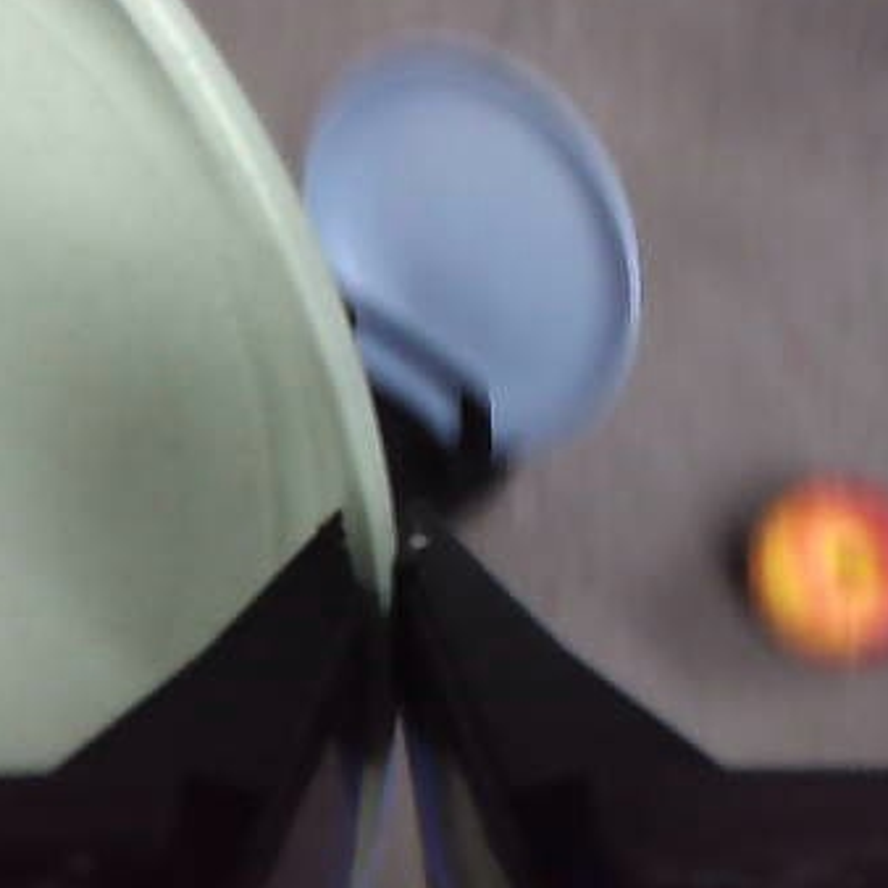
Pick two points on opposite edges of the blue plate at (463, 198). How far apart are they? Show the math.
Actual size ≈ 19.5 cm
Edges: (410, 46), (552, 439)
Size in pixels = sqrt((552 - 410)^2 + (439 - 46)^2) = 418 px
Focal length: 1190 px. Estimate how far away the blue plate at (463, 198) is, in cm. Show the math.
Depth = focal length * actual size / size in pixels = 1190 * 19.5 / 418 = 55.5 cm
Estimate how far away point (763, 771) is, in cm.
5.8
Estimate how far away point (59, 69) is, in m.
0.140
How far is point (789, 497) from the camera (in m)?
0.521
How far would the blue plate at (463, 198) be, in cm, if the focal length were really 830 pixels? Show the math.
Depth = focal length * actual size / size in pixels = 830 * 19.5 / 418 = 38.7 cm
